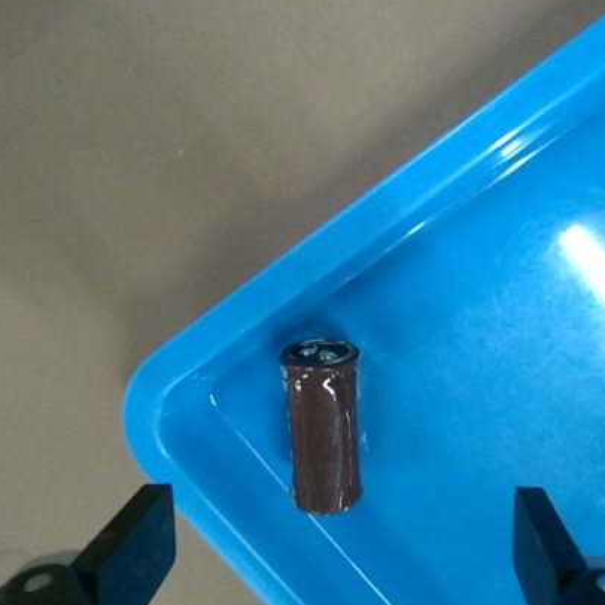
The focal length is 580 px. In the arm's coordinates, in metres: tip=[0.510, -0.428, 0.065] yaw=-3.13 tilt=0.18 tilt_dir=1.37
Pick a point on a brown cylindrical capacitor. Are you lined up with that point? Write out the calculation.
Brown cylindrical capacitor: pixel (324, 428)
Where the gripper would land: (357, 432)
Offset right in the image: about -0.011 m
Offset up in the image: about 0.005 m
Image right, in the arm's axes = (cos(yaw), sin(yaw)) = (cos(-3.13), sin(-3.13)) = (-1.000, -0.012)
Image up, in the arm's axes = (-sin(yaw), cos(yaw)) = (0.012, -1.000)
Move = offset right * image right + offset up * image up = -0.011 * (-1.000, -0.012) + 0.005 * (0.012, -1.000) = (0.011, -0.005) m
Target = tip + move = (0.510, -0.428) + (0.011, -0.005) = (0.521, -0.433) m
Distance to move = sqrt(0.011^2 + (-0.005)^2) = 0.012 m
Lined up (within 0.02 m)? 0.012 < 0.02, so yes
